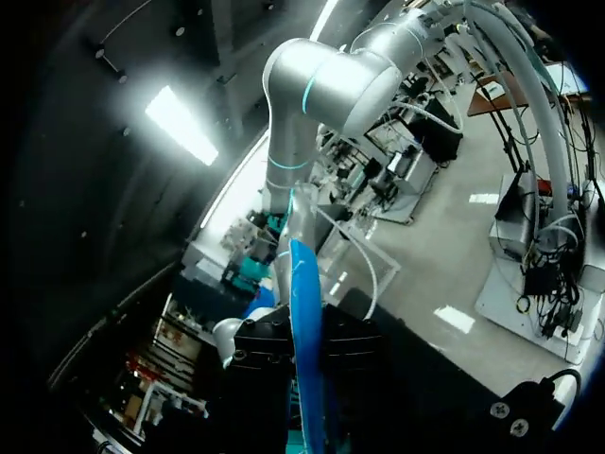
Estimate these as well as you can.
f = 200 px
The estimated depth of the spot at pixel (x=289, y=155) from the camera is 0.35 m.
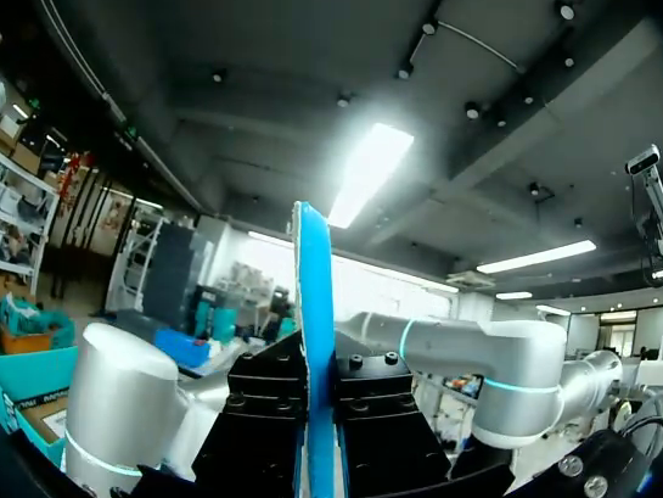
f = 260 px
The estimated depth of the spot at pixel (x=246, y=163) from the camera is 3.24 m.
